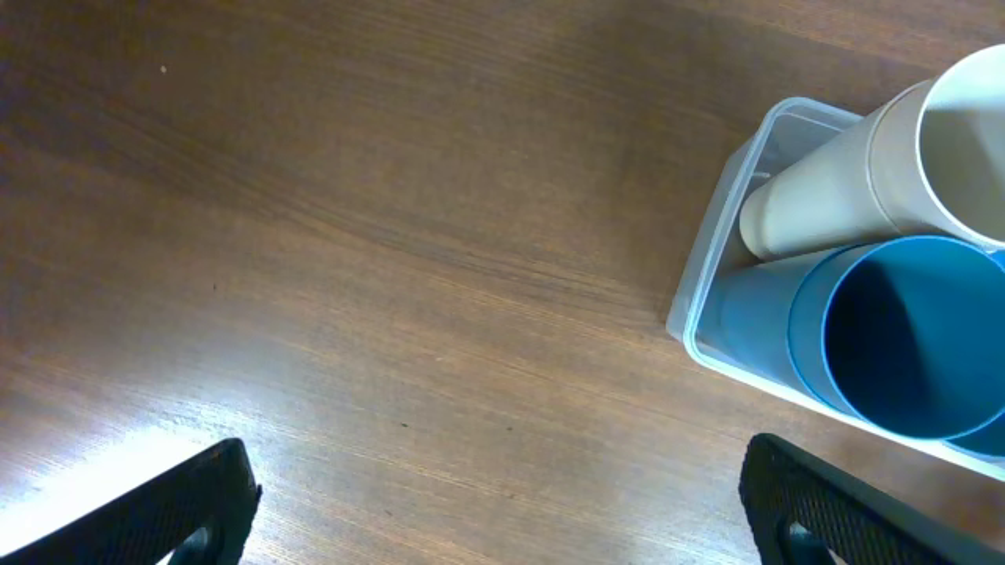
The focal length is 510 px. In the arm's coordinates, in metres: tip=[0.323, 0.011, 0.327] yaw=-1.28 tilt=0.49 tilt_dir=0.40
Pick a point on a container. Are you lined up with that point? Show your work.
Container: pixel (804, 123)
Spot straight below the gripper: (524, 335)
Error right in the image: about 0.181 m
Error up in the image: about 0.147 m
Image right, in the arm's axes = (cos(yaw), sin(yaw)) = (cos(-1.28), sin(-1.28)) = (0.287, -0.958)
Image up, in the arm's axes = (-sin(yaw), cos(yaw)) = (0.958, 0.287)
Move = error right * image right + error up * image up = 0.181 * (0.287, -0.958) + 0.147 * (0.958, 0.287) = (0.193, -0.131) m
New position = tip + move = (0.323, 0.011) + (0.193, -0.131) = (0.516, -0.120) m
Length of the move = sqrt(0.193^2 + (-0.131)^2) = 0.233 m
Lined up (within 0.02 m)? 0.233 >= 0.02, so no
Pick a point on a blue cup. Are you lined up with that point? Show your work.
Blue cup: pixel (899, 305)
Spot straight below the gripper: (524, 335)
Error right in the image: about 0.209 m
Error up in the image: about 0.030 m
Image right, in the arm's axes = (cos(yaw), sin(yaw)) = (cos(-1.28), sin(-1.28)) = (0.287, -0.958)
Image up, in the arm's axes = (-sin(yaw), cos(yaw)) = (0.958, 0.287)
Move = error right * image right + error up * image up = 0.209 * (0.287, -0.958) + 0.030 * (0.958, 0.287) = (0.089, -0.192) m
New position = tip + move = (0.323, 0.011) + (0.089, -0.192) = (0.412, -0.181) m
Length of the move = sqrt(0.089^2 + (-0.192)^2) = 0.212 m
Lined up (within 0.02 m)? 0.212 >= 0.02, so no
